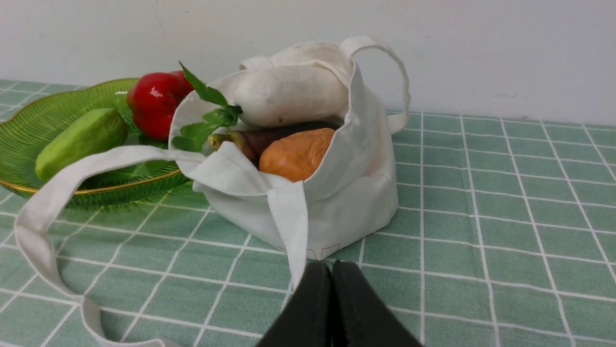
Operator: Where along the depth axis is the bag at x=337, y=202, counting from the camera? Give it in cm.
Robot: 32.3 cm.
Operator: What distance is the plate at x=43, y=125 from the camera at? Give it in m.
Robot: 0.492 m.
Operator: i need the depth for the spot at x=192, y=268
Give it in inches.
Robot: 13.2 in.
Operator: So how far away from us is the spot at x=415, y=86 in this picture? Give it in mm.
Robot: 564 mm.
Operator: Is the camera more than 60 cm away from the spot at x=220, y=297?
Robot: No.
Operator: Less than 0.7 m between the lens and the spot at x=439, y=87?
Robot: Yes.
